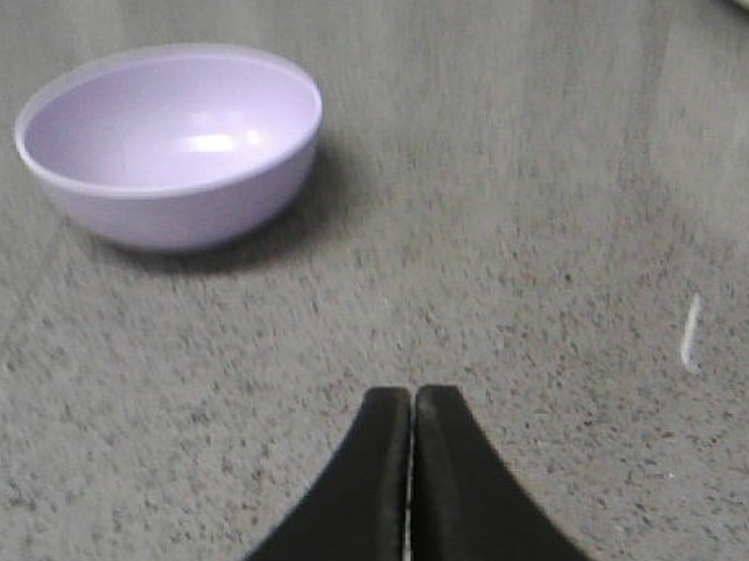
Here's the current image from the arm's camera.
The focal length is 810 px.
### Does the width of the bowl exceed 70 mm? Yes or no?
yes

